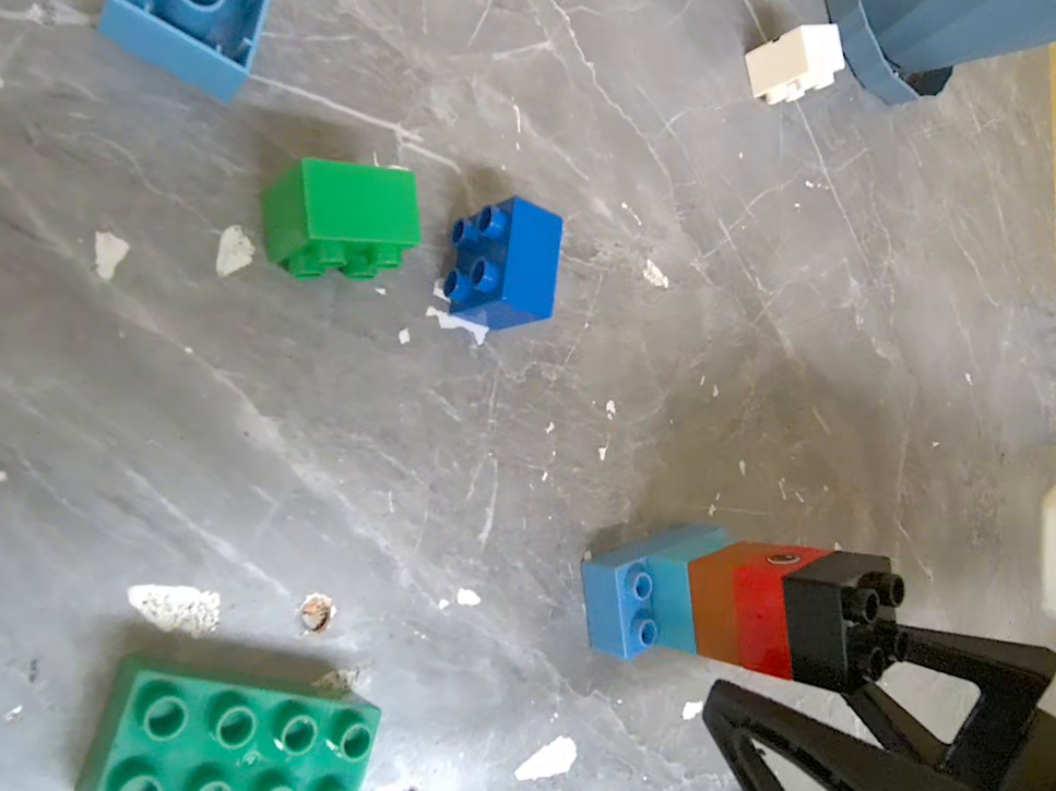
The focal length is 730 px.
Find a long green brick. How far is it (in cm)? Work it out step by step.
Pixel: (228, 753)
Edge pixels: (94, 737), (363, 783)
Size in the image = sqrt((363 - 94)^2 + (783 - 737)^2) = 273 px
Real size: about 6.5 cm
Distance = focal length * real size / size in the image = 730 * 6.5 / 273 = 17.4 cm
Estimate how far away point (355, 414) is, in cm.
22.0
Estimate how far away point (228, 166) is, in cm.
20.0
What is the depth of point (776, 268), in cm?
36.1
